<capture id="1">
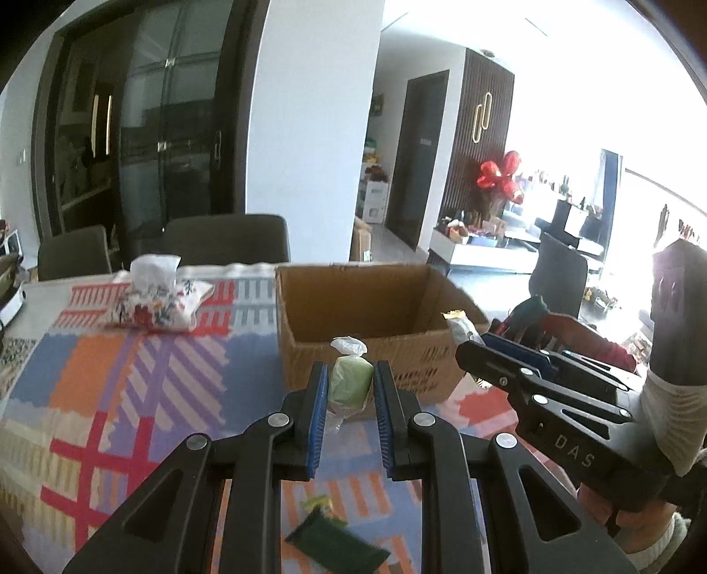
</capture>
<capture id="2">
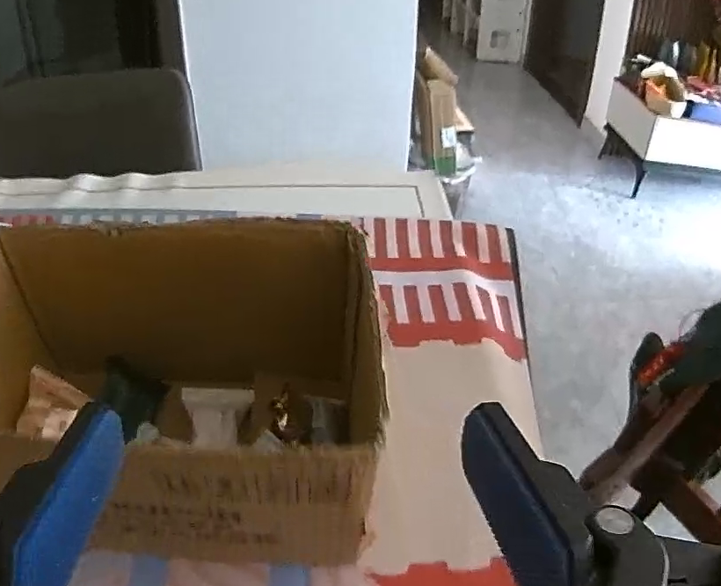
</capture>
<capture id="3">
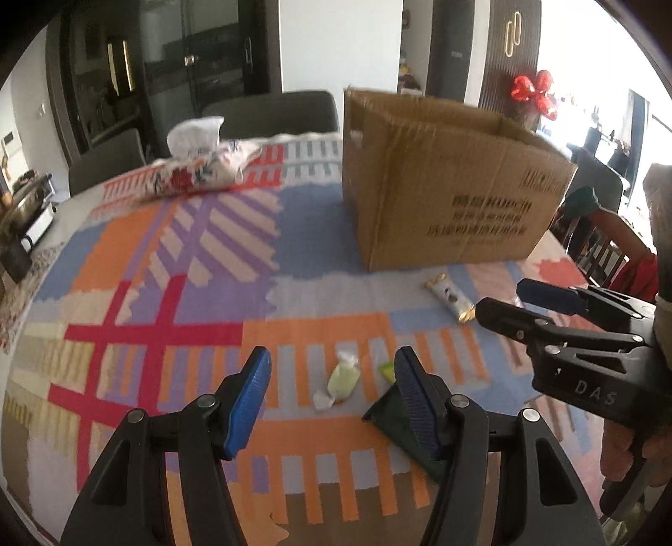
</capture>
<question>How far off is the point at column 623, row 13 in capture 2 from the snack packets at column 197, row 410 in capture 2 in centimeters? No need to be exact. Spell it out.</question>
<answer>Two hundred forty-five centimetres.</answer>
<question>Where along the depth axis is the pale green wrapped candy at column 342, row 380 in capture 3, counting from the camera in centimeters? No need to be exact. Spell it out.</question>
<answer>Eighteen centimetres.</answer>
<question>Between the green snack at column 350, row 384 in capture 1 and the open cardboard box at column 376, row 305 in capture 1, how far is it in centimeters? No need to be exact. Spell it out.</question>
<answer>Thirty centimetres.</answer>
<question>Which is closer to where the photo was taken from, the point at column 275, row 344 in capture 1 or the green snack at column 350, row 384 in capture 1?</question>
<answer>The green snack at column 350, row 384 in capture 1.</answer>
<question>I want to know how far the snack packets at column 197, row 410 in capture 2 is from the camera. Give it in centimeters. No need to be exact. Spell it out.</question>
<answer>Thirty-five centimetres.</answer>
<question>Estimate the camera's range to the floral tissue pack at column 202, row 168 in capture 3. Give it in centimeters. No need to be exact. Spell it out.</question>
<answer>Thirty-four centimetres.</answer>
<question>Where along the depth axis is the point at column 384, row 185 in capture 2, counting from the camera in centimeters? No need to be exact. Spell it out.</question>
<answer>Sixty-four centimetres.</answer>
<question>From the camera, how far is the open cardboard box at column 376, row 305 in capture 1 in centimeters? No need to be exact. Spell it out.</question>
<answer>Forty-one centimetres.</answer>
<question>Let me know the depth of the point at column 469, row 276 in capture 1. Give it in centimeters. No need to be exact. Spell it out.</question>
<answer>Two hundred fifty-five centimetres.</answer>
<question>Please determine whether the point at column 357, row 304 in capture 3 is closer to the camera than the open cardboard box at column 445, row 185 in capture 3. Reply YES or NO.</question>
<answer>NO.</answer>
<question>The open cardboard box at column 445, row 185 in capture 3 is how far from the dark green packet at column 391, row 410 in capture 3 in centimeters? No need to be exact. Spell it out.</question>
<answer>Seventeen centimetres.</answer>
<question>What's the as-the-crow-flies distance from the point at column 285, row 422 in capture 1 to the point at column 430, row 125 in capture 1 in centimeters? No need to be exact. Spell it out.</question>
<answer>Three hundred twenty-four centimetres.</answer>
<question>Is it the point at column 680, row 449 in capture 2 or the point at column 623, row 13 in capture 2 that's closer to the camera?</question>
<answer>The point at column 680, row 449 in capture 2.</answer>
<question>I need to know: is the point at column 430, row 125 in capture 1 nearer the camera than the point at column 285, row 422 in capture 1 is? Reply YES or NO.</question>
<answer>NO.</answer>
